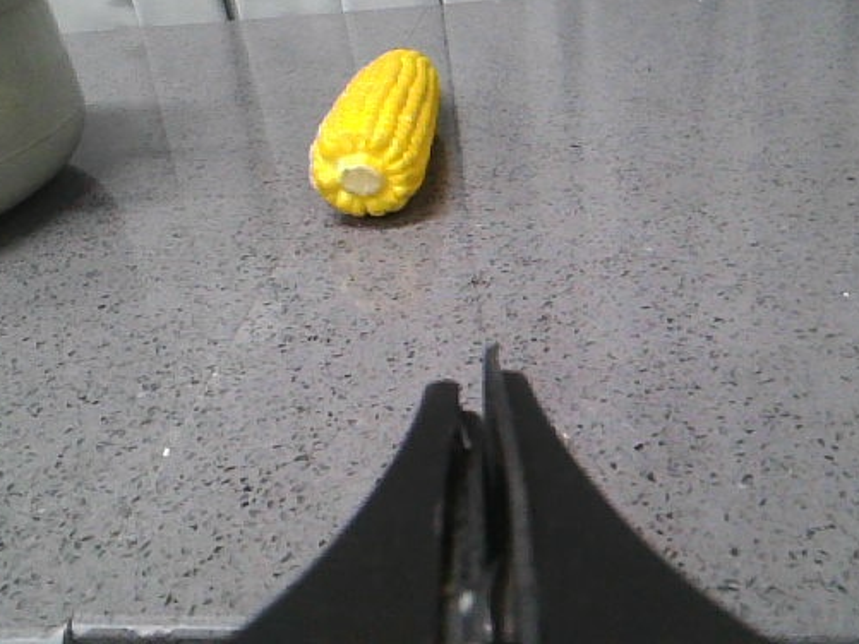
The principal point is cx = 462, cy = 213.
quick one: x, y, z of the corn from the camera in cm? axes x right, y down, z forward. (-3.8, -2.7, 35.0)
